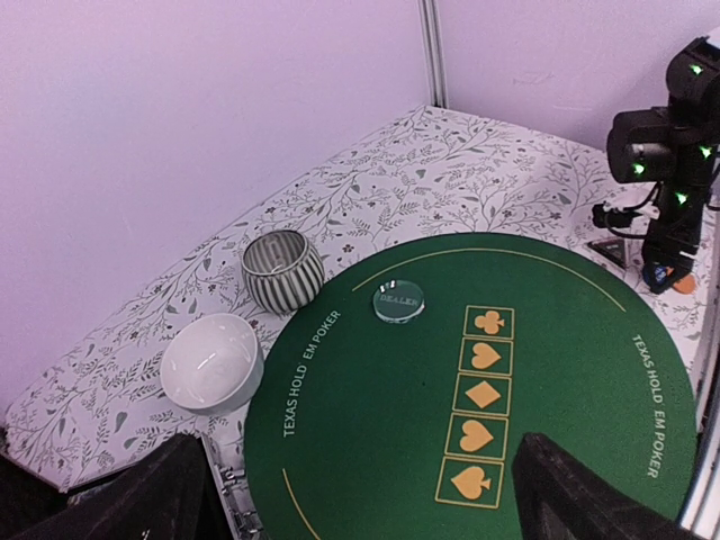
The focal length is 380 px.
3D dist the spot at pixel (x=502, y=215) to the spot at pixel (x=528, y=340) (cm) = 22.1
closer to viewer the spot at pixel (x=621, y=77) vs the spot at pixel (x=690, y=280) = spot at pixel (x=690, y=280)
the spot at pixel (x=502, y=215) camera depth (cm) = 53.7
the spot at pixel (x=297, y=53)/the spot at pixel (x=322, y=460) closer to camera = spot at pixel (x=322, y=460)
depth reading for the spot at pixel (x=333, y=438) (cm) = 34.8
